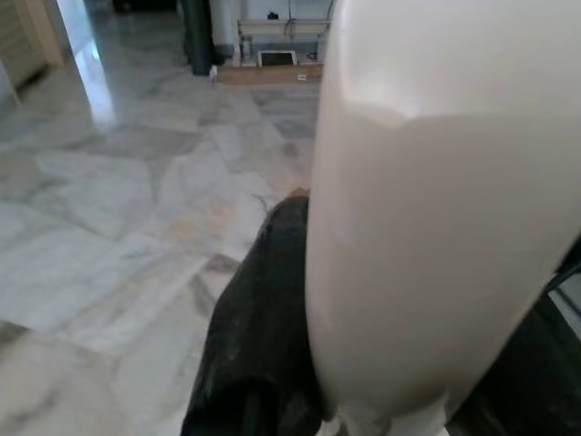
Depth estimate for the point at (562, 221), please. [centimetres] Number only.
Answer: 6.0
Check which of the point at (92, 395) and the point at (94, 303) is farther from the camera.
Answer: point at (94, 303)
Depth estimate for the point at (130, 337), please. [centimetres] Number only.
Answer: 99.3
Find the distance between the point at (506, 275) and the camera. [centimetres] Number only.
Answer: 6.5
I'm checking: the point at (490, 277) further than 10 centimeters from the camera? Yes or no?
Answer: No.
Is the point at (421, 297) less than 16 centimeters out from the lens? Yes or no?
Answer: Yes.
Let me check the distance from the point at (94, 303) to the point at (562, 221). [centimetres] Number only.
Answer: 117.9
